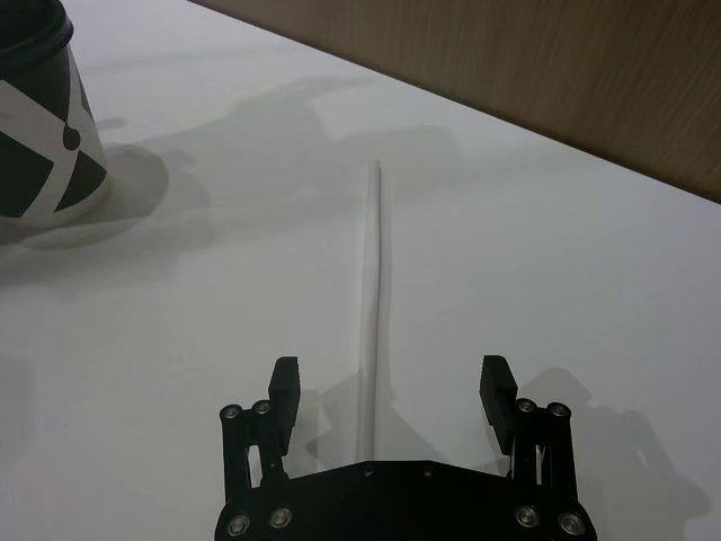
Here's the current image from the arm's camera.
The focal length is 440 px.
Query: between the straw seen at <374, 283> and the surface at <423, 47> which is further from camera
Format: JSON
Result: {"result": "surface at <423, 47>"}
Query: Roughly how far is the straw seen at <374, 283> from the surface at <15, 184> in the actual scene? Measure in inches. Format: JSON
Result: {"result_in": 7}
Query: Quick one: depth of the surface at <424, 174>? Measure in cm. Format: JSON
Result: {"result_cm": 29}
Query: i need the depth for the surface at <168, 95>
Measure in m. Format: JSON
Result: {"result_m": 0.34}
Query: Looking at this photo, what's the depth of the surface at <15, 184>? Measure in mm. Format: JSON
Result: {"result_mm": 212}
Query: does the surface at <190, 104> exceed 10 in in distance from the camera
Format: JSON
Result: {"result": true}
